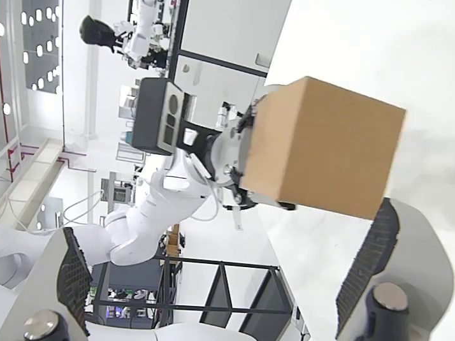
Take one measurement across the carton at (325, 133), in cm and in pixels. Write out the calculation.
Actual size ≈ 8.2 cm
Edges: (305, 206), (338, 87)
Size in the image = √((338 - 305)² + (206 - 87)²) = 123 px
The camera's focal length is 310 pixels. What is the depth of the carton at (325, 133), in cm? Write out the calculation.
Depth = focal length × actual size / size in the image = 310 × 8.2 / 123 = 20.7 cm
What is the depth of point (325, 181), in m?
0.211
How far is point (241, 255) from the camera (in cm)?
264.4
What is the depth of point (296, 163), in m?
0.207
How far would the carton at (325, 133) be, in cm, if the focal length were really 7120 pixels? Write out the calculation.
Depth = focal length × actual size / size in the image = 7120 × 8.2 / 123 = 474.7 cm
